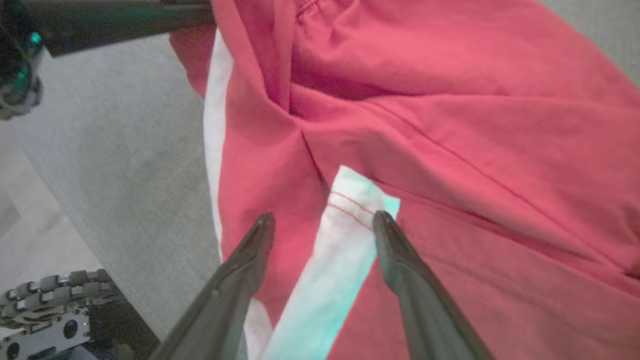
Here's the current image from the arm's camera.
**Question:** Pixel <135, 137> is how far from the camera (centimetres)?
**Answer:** It's about 17.6 centimetres away.

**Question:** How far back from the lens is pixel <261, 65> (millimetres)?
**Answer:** 116 millimetres from the camera.

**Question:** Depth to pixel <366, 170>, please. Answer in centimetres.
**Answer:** Roughly 10.3 centimetres.

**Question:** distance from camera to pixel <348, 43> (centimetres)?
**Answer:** The camera is 11.3 centimetres from pixel <348, 43>.

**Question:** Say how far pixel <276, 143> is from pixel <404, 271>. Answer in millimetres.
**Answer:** About 74 millimetres.

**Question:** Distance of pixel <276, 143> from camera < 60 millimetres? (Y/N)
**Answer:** N

